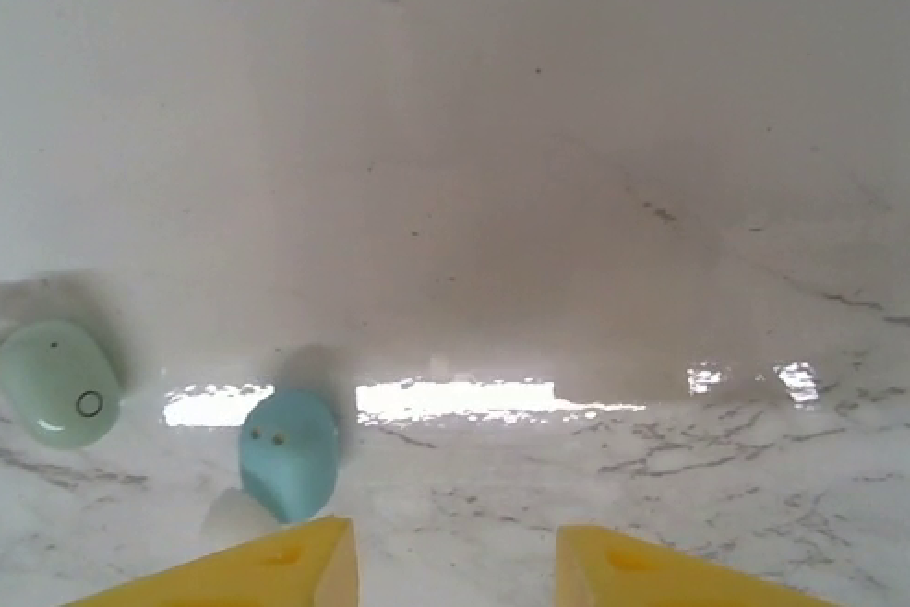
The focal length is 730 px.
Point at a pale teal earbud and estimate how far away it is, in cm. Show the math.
Pixel: (52, 371)
Edge pixels: (24, 327), (94, 439)
Size in the image = √((94 − 24)² + (439 − 327)²) = 132 px
Real size ≈ 2.1 cm
Distance = focal length × real size / size in the image = 730 × 2.1 / 132 = 11.6 cm
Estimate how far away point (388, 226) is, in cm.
10.8
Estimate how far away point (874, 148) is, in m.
0.095
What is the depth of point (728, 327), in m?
0.106
